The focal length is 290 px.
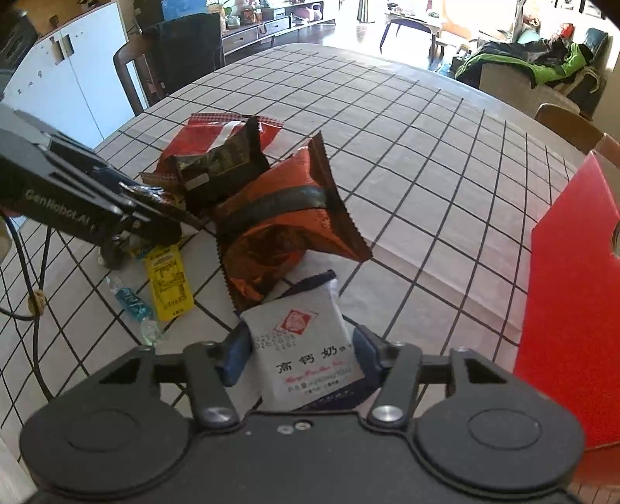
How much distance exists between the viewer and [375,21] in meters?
3.029

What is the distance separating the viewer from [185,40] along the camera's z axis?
717mm

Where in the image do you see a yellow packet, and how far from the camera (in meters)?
(169,281), 0.173 meters

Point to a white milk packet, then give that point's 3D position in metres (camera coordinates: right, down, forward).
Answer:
(306, 349), at (0.001, 0.044, 0.142)

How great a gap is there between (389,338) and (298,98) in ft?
0.954

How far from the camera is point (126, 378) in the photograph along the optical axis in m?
0.070

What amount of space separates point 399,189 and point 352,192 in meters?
0.042

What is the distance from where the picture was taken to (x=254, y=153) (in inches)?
7.04

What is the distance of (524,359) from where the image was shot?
0.138 m

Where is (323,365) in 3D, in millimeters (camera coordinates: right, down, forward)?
(9, 51, 138)

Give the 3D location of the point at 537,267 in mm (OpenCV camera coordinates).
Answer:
(182, 3, 172)

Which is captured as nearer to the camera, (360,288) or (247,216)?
(247,216)

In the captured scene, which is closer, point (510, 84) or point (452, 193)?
point (452, 193)

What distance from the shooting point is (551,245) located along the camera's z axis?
0.157 m

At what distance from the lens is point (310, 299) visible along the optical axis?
154 millimetres

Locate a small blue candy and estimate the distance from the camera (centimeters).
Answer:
[132, 302], 16.5 centimeters

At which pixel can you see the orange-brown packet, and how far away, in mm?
(287,221), 142 mm

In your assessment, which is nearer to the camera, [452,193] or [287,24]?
[452,193]

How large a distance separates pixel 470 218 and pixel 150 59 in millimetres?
1068

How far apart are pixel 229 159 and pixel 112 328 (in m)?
0.140

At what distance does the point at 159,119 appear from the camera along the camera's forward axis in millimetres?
304
